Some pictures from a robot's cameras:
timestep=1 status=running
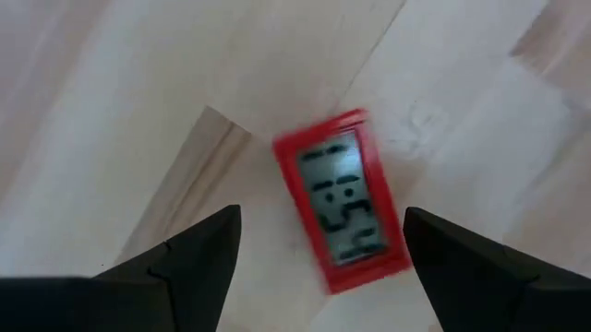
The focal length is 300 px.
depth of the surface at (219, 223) 0.088 m.
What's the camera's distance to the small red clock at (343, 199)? 0.108 m.
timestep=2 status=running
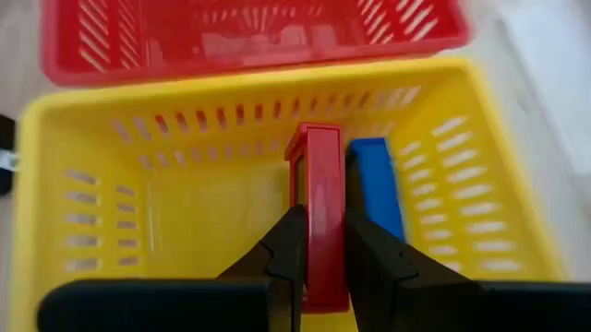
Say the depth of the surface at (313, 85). 0.105 m.
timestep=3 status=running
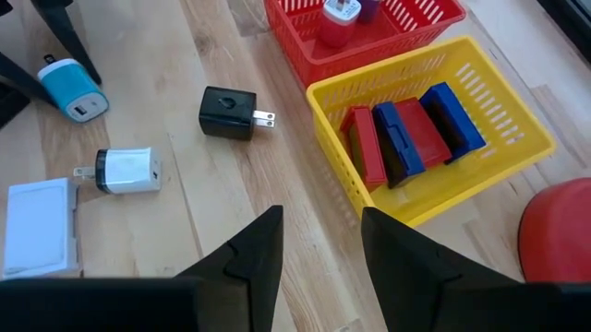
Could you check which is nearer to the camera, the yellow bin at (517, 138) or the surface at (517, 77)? The yellow bin at (517, 138).
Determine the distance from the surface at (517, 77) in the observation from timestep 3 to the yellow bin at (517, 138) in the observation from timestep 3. 0.124 m.
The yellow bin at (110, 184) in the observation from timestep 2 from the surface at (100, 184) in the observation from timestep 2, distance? 0.006 m.
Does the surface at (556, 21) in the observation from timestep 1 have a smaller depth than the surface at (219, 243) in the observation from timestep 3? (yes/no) Yes.
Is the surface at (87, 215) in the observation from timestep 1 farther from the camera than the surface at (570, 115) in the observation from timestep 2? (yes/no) No.
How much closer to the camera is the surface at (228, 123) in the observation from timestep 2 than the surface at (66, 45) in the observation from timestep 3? 0.110 m.
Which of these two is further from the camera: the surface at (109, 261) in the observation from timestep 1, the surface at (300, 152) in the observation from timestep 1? The surface at (109, 261) in the observation from timestep 1.
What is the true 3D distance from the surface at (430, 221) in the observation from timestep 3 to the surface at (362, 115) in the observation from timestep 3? 0.103 m.
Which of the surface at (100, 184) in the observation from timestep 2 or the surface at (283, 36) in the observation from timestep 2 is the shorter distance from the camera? The surface at (100, 184) in the observation from timestep 2.
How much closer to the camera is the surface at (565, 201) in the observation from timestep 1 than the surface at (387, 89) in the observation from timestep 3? 0.130 m.
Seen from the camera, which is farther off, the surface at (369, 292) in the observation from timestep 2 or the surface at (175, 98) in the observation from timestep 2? The surface at (175, 98) in the observation from timestep 2.
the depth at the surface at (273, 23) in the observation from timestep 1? 0.113 m.
